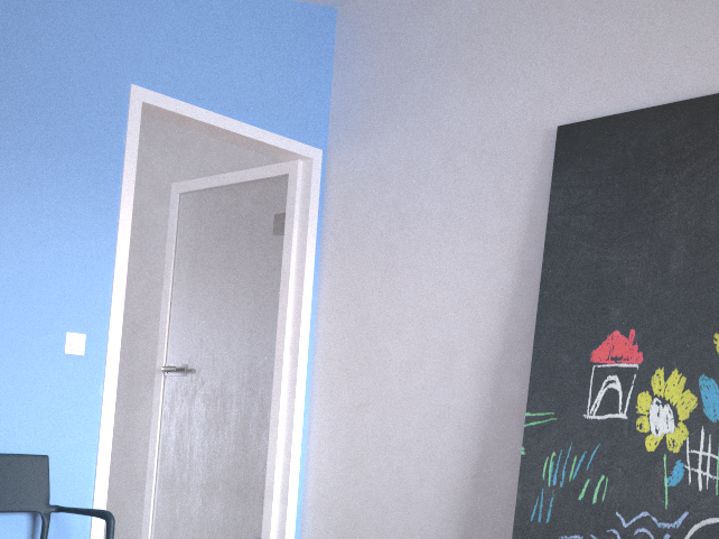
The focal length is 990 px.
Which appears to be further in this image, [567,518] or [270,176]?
[270,176]

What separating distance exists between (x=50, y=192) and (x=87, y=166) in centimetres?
19

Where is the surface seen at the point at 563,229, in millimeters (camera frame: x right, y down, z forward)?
(734, -142, 3601)

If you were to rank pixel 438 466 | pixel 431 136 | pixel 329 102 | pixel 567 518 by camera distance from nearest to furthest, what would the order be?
1. pixel 567 518
2. pixel 438 466
3. pixel 431 136
4. pixel 329 102

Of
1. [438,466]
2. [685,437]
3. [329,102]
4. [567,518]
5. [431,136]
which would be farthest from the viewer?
[329,102]

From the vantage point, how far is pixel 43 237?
3.63m

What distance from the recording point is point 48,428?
357 centimetres

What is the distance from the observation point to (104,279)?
379 centimetres

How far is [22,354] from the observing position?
353 centimetres

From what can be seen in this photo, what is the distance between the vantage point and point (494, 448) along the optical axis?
3.73 metres

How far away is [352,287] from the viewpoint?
4.42m

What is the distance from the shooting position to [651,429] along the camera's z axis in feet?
10.3

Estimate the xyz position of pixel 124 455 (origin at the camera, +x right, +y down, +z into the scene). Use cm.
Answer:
(-132, 104, 548)

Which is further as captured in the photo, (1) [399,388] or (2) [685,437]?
(1) [399,388]

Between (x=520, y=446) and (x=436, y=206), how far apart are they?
1.08m

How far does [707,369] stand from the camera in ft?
10.1

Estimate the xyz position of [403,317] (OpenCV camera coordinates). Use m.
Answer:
(0.19, 0.20, 4.17)

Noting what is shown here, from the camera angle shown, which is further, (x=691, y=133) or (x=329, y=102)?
(x=329, y=102)

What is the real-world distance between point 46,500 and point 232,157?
229 centimetres

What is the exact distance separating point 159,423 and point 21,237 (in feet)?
5.58

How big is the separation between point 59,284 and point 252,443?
1.31 m

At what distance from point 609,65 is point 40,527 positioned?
2654 millimetres

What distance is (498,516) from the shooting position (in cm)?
366
